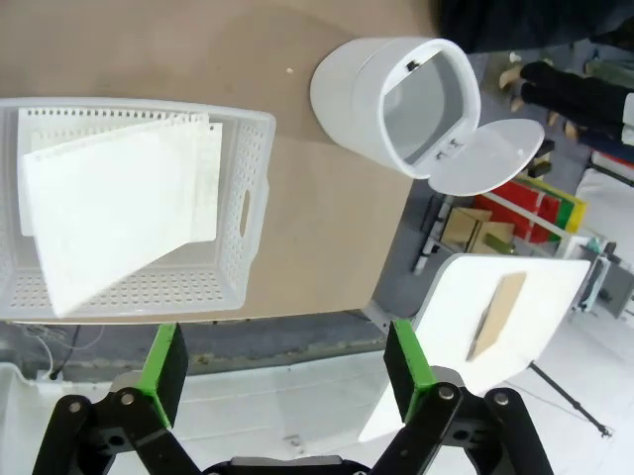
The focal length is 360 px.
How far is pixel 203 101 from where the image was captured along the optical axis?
0.347 metres

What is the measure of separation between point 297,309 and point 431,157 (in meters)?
0.312

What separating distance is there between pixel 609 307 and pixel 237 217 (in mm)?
2373

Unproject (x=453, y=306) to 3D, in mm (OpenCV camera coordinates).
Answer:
(311, 137, 782)

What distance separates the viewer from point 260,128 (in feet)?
1.083

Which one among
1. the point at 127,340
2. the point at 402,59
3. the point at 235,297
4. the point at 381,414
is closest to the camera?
the point at 402,59

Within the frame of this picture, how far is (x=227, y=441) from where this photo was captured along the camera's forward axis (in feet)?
4.457

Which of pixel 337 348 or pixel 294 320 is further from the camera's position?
pixel 337 348

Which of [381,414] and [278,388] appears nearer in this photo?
[381,414]

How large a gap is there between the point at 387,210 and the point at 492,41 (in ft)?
0.977

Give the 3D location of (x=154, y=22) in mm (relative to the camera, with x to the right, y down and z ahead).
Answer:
(-161, -221, 281)

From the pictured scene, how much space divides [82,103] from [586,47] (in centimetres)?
337.0

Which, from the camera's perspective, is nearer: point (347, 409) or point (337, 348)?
point (347, 409)

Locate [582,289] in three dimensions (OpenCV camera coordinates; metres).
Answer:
(1.303, 0.211, 1.426)

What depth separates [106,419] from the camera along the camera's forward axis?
80 mm

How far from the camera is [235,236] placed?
1.283 feet

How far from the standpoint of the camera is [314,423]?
1.590 meters

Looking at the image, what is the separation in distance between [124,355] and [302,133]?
1.371m

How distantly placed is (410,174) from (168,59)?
0.889ft

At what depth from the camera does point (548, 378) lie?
1431mm

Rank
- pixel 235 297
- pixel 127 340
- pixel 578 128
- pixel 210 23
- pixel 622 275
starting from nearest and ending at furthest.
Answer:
1. pixel 210 23
2. pixel 235 297
3. pixel 127 340
4. pixel 622 275
5. pixel 578 128

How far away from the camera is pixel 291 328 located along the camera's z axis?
1844mm

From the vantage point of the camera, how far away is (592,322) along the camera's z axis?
337.5cm
